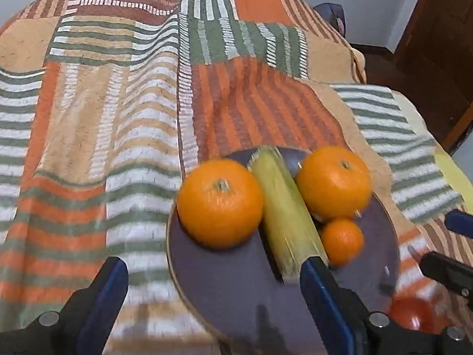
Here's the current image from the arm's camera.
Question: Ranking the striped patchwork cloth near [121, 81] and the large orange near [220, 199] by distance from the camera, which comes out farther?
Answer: the striped patchwork cloth

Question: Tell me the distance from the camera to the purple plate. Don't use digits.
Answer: eight inches

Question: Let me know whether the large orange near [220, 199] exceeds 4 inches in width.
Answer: no

